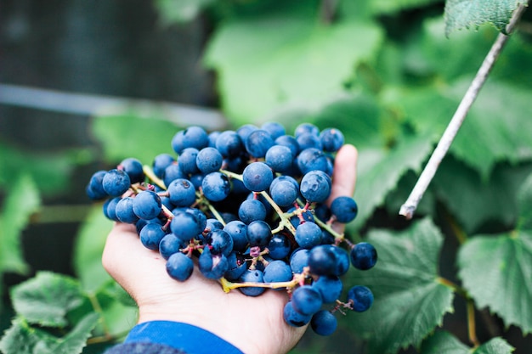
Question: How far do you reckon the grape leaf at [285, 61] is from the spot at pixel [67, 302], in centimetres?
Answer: 27.6 cm

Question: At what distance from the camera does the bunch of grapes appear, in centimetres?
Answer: 33.0 cm

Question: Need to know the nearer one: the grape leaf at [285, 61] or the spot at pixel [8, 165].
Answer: The grape leaf at [285, 61]

